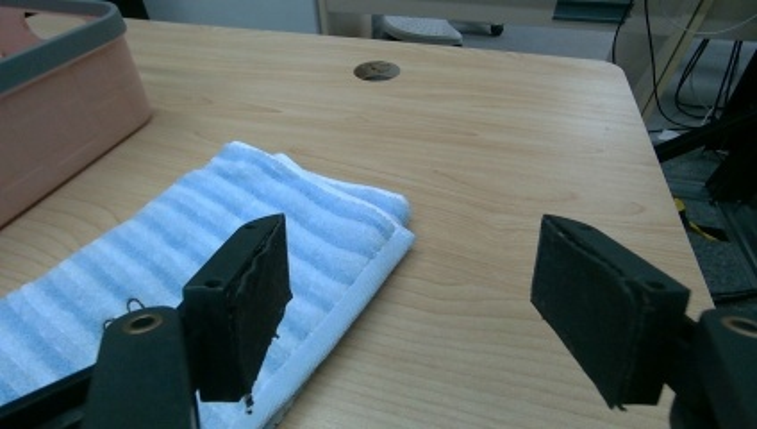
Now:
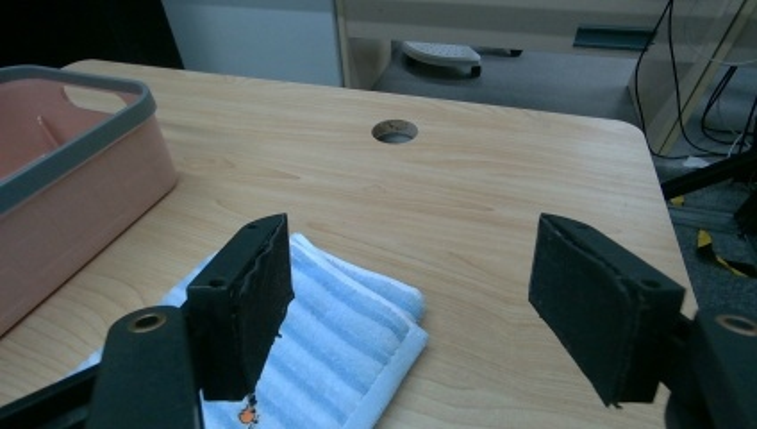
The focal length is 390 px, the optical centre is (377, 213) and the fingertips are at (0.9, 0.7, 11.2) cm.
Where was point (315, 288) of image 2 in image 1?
[297, 198]
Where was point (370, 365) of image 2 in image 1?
[355, 260]
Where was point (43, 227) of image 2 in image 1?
[5, 139]
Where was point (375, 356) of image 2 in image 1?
[361, 251]
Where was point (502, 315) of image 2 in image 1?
[488, 222]
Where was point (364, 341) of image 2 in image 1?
[349, 240]
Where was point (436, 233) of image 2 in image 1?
[420, 154]
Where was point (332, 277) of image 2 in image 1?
[316, 187]
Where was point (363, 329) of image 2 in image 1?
[347, 231]
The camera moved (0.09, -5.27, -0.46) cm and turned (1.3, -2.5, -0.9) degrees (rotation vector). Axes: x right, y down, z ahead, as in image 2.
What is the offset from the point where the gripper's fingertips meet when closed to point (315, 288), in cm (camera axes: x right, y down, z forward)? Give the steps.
Same point in image 1: (297, 198)
Lens distortion: small
With the camera's turn undone = (297, 198) rotated by (-1.3, 2.5, 0.9) degrees = (315, 206)
Shift in y = 206 - 288 = -82 px
Pixels from centre = 206 - 213 = -7 px
Depth = (focal length * move down - pixels from centre * move ahead) / shift = (390 * (-5.27) - (-7) * (-0.46)) / (-82) = (-2055.3 - 3.22) / (-82) = -2058.52 / (-82) = 25.1 cm
Right of the camera = (x - centre x) * depth / focal length = (315 - 377) * 25.1 / 390 = -4.0 cm
Down from the camera = (y - centre y) * depth / focal length = (288 - 213) * 25.1 / 390 = 4.8 cm
Offset = (right, down, depth) - fingertips = (-4.0, 4.8, 25.1) - (0.9, 0.7, 11.2) = (-4.9, 4.1, 13.9) cm
Between the fingers? no
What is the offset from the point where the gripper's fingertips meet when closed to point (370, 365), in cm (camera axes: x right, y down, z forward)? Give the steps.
Same point in image 1: (355, 260)
Lens distortion: small
With the camera's turn undone = (355, 260) rotated by (-1.3, 2.5, 0.9) degrees = (371, 269)
Shift in y = 269 - 365 = -96 px
Pixels from centre = 269 - 213 = 56 px
Depth = (focal length * move down - pixels from centre * move ahead) / shift = (390 * (-5.27) - 56 * (-0.46)) / (-96) = (-2055.3 - (-25.76)) / (-96) = -2029.54 / (-96) = 21.1 cm
Right of the camera = (x - centre x) * depth / focal length = (370 - 377) * 21.1 / 390 = -0.4 cm
Down from the camera = (y - centre y) * depth / focal length = (365 - 213) * 21.1 / 390 = 8.2 cm
Offset = (right, down, depth) - fingertips = (-0.4, 8.2, 21.1) - (0.9, 0.7, 11.2) = (-1.3, 7.5, 9.9) cm
Between the fingers? no
